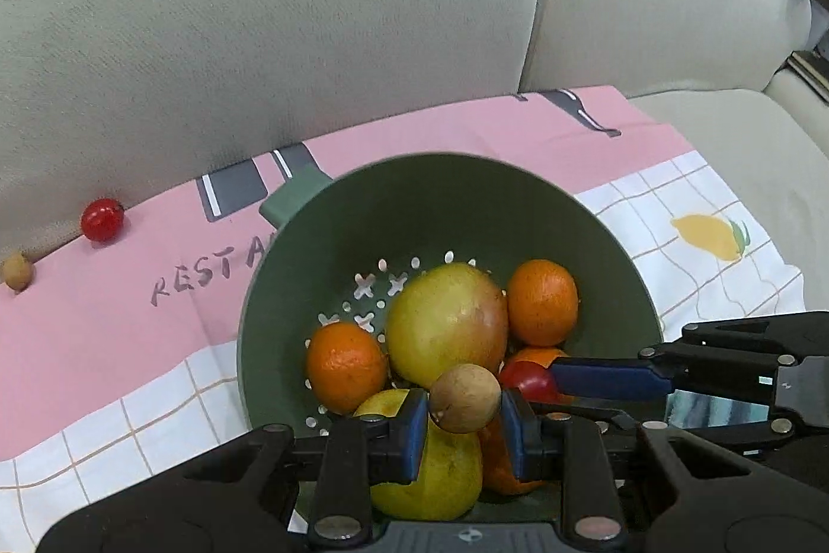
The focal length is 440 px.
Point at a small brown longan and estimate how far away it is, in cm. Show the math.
Pixel: (465, 399)
Edge pixels: (465, 364), (465, 434)
Span in the image = 434 − 364 = 70 px
True span ≈ 2.3 cm
Distance from the camera = focal length × true span / span in the image = 440 × 2.3 / 70 = 14.5 cm
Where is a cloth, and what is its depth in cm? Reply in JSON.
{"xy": [112, 325], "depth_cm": 19.4}
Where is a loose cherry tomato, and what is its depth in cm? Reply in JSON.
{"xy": [102, 220], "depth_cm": 21.0}
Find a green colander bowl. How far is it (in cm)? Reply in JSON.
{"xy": [442, 194], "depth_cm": 22.4}
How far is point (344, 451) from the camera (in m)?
0.09
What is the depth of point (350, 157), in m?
0.29
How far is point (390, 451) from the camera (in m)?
0.10
